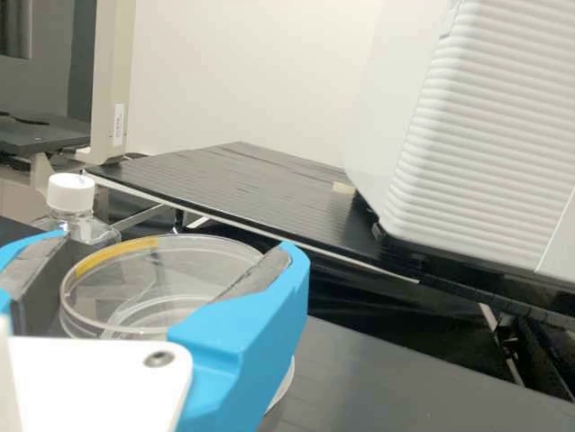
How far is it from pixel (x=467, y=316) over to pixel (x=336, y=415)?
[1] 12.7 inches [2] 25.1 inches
[2] 25.1 inches
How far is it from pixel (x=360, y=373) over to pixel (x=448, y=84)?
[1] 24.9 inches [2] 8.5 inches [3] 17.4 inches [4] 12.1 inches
[2] 8.5 inches
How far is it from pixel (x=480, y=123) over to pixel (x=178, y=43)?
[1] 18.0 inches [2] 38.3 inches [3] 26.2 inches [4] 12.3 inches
[2] 38.3 inches
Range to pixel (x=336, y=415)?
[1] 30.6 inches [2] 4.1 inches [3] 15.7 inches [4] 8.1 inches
[4] 8.1 inches
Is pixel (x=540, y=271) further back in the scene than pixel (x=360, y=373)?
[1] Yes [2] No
[1] Yes
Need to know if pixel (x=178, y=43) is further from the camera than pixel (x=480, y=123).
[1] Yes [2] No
[1] Yes
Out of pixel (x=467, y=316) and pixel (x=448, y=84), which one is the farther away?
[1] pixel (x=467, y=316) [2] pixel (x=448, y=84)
[1] pixel (x=467, y=316)
